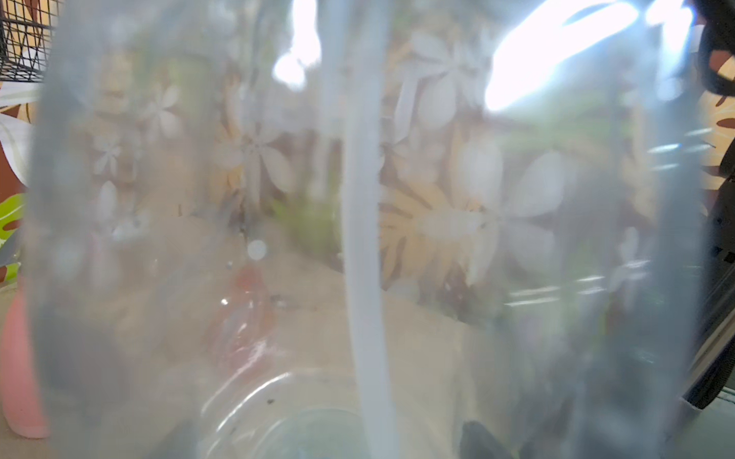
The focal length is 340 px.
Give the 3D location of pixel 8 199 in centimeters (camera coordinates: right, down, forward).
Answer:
(-51.6, -4.1, 43.8)

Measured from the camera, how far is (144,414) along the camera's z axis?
0.074 meters

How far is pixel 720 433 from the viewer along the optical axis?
0.570 metres

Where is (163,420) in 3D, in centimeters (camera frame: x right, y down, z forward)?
(-4.8, 4.2, 7.4)

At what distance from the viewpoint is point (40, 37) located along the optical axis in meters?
0.413

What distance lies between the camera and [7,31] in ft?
1.242

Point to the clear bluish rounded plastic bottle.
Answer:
(503, 196)

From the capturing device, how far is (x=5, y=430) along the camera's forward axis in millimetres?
280

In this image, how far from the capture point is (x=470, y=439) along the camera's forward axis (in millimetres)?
78

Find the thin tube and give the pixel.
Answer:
[362,260]

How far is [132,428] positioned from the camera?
0.068 meters

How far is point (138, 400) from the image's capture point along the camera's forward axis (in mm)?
83

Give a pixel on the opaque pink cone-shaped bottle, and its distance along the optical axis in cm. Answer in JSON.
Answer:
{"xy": [17, 368], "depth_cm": 25.9}
